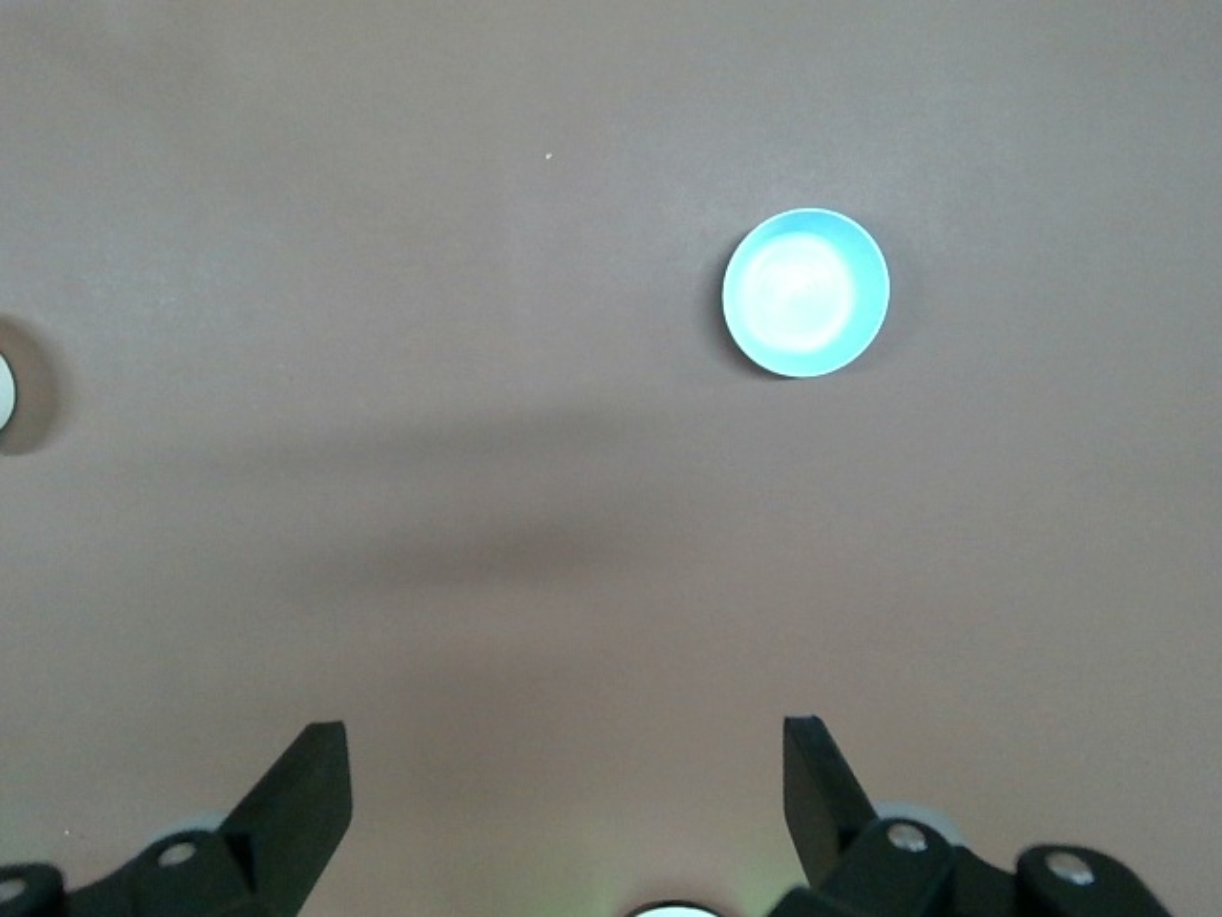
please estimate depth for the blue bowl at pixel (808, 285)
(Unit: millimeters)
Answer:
565
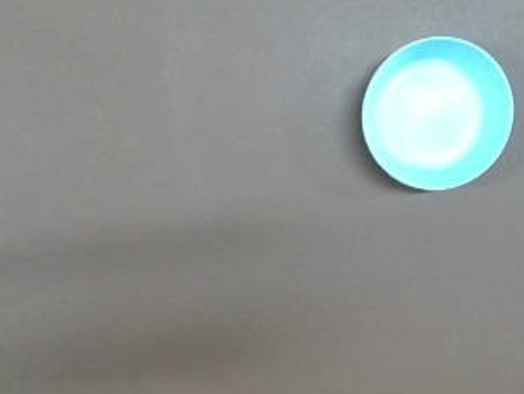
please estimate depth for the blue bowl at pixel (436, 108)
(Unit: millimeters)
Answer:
569
